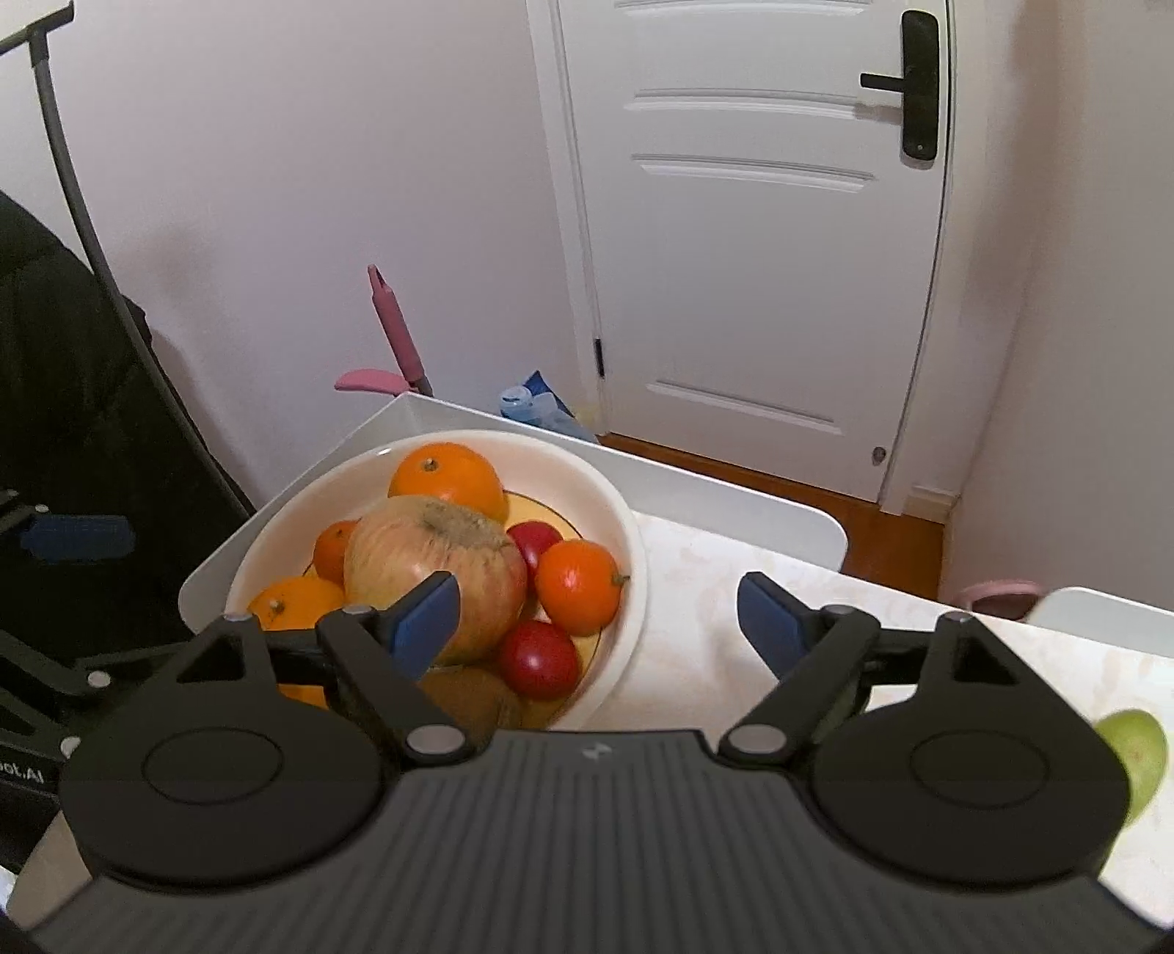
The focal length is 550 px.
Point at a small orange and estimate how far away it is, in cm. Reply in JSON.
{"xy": [450, 472], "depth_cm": 25.7}
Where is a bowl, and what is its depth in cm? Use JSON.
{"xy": [532, 468], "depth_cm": 28.9}
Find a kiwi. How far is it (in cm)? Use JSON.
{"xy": [470, 693], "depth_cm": 17.3}
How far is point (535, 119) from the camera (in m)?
1.014
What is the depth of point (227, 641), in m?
0.075
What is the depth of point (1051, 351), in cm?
60.6
